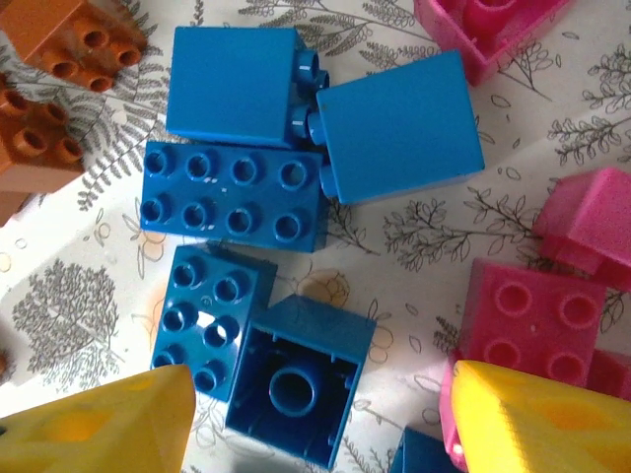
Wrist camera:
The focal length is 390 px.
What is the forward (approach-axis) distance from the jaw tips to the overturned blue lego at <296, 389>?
About 0.010 metres.
